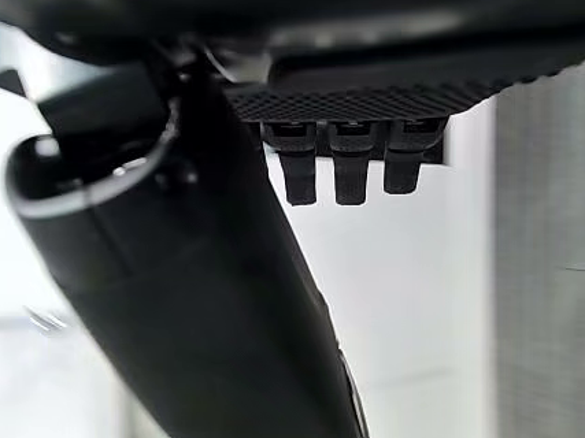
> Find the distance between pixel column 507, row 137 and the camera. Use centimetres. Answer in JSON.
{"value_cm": 79.3}
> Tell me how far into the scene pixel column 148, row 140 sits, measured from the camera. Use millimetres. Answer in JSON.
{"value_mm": 54}
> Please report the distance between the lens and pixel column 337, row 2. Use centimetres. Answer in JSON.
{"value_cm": 4.6}
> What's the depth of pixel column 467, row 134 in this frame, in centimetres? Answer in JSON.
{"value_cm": 78.3}
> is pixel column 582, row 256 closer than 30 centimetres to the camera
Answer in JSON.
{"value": false}
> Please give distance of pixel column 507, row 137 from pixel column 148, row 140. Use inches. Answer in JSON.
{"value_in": 34.4}
